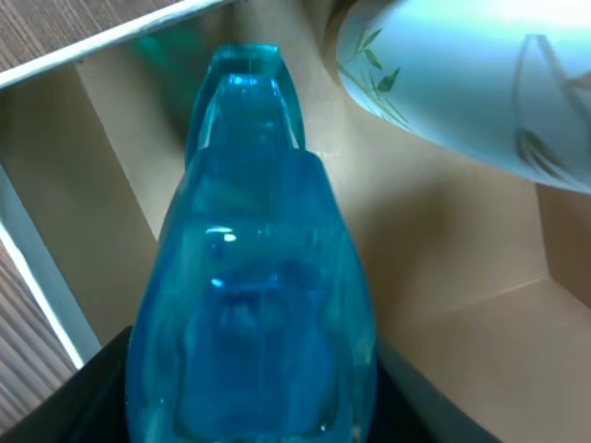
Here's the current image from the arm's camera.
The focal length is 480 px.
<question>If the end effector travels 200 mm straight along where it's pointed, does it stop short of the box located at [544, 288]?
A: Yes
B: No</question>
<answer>B</answer>
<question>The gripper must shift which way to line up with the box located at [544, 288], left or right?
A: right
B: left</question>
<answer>A</answer>
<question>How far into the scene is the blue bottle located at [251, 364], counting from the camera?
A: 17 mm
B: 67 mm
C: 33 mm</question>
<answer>B</answer>
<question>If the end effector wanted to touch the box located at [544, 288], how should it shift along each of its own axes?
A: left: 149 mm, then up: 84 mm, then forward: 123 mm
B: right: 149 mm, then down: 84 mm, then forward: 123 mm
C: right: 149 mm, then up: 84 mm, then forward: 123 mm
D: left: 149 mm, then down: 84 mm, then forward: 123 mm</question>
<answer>B</answer>
